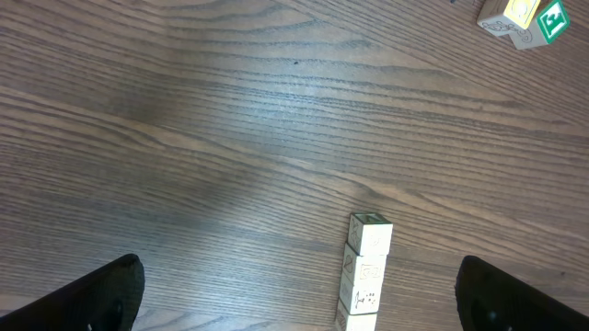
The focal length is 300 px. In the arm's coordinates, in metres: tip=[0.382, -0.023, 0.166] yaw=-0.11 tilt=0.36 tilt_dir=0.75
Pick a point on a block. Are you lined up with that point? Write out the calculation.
Block: pixel (371, 228)
Where the gripper would land: (247, 169)
Gap right in the picture ≈ 0.106 m
Gap up in the picture ≈ -0.053 m
Picture right, in the arm's axes = (cos(yaw), sin(yaw)) = (cos(-0.11), sin(-0.11)) = (0.994, -0.110)
Picture up, in the arm's axes = (-sin(yaw), cos(yaw)) = (0.110, 0.994)
Move = gap right × picture right + gap up × picture up = 0.106 × (0.994, -0.110) + (-0.053) × (0.110, 0.994) = (0.100, -0.064) m
Goal = tip + move = (0.382, -0.023) + (0.100, -0.064) = (0.482, -0.087) m
Length of the move = √(0.100² + (-0.064)²) = 0.119 m
Lined up (within 0.02 m)? 0.119 ≥ 0.02, so no
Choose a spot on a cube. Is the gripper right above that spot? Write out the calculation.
Cube: pixel (550, 22)
Where the gripper would land: (247, 169)
Gap right in the picture ≈ 0.271 m
Gap up in the picture ≈ 0.131 m
Picture right, in the arm's axes = (cos(yaw), sin(yaw)) = (cos(-0.11), sin(-0.11)) = (0.994, -0.110)
Picture up, in the arm's axes = (-sin(yaw), cos(yaw)) = (0.110, 0.994)
Move = gap right × picture right + gap up × picture up = 0.271 × (0.994, -0.110) + 0.131 × (0.110, 0.994) = (0.284, 0.100) m
Goal = tip + move = (0.382, -0.023) + (0.284, 0.100) = (0.666, 0.077) m
Length of the move = √(0.284² + 0.100²) = 0.301 m
Lined up (within 0.02 m)? 0.301 ≥ 0.02, so no
